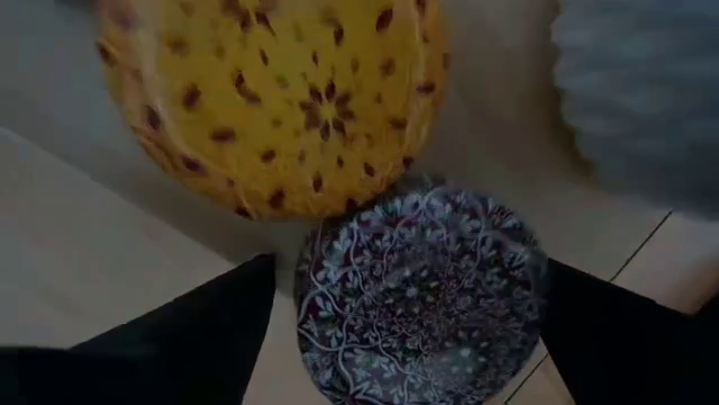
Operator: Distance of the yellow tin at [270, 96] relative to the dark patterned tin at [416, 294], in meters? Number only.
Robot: 0.052
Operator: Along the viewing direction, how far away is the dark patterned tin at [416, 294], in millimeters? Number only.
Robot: 82
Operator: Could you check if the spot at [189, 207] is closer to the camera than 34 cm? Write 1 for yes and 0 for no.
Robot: 1
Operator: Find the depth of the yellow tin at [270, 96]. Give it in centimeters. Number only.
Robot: 6.4
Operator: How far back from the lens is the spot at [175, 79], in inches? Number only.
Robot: 2.3
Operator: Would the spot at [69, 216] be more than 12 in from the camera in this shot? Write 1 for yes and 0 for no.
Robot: 0
